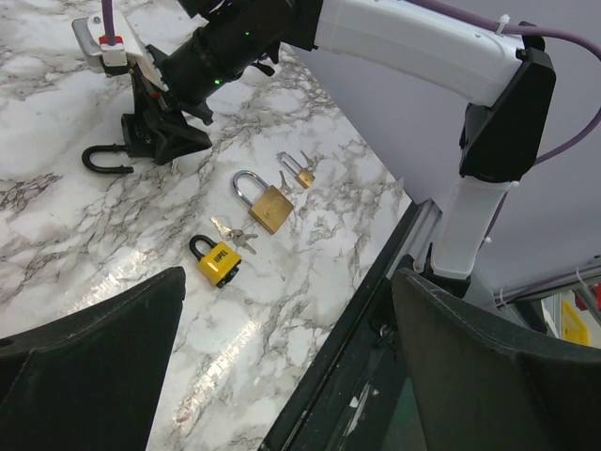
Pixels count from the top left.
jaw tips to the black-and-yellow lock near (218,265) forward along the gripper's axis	17 centimetres
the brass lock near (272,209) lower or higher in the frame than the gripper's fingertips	higher
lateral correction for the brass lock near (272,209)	left: 4 centimetres
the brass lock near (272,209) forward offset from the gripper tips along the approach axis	30 centimetres
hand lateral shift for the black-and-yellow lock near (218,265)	left: 10 centimetres
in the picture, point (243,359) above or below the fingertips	below
